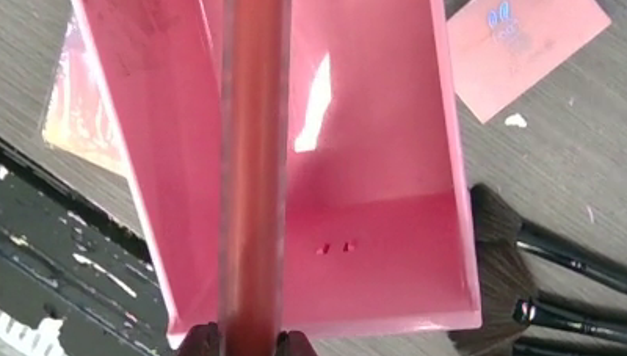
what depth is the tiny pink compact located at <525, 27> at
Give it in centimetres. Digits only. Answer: 34.4
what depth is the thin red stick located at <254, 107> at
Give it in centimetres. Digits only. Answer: 12.5
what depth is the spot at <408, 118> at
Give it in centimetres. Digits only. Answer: 20.2
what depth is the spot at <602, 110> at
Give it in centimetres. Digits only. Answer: 35.7
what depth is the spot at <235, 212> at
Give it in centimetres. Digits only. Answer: 12.8
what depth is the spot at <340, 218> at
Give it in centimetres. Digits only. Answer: 20.8
